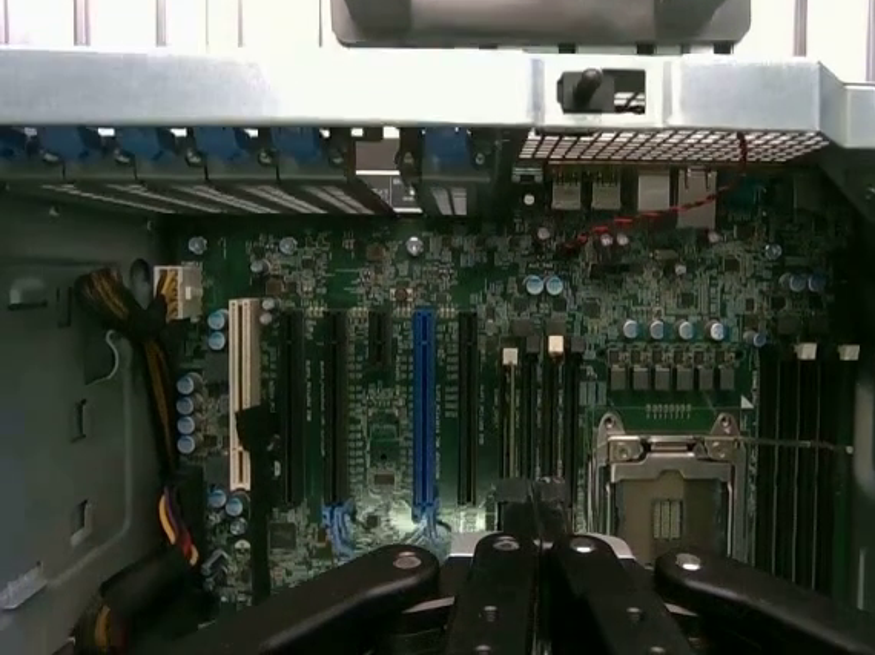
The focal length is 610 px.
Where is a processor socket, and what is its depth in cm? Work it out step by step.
Position in the image: (666, 493)
Edge pixels: (590, 488), (745, 488)
Apparent span = 745 − 590 = 155 px
True span ≈ 7.5 cm
Distance = focal length × true span / apparent span = 610 × 7.5 / 155 = 29.5 cm
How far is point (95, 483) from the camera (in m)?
0.232
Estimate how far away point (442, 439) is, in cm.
28.4
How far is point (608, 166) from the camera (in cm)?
25.2
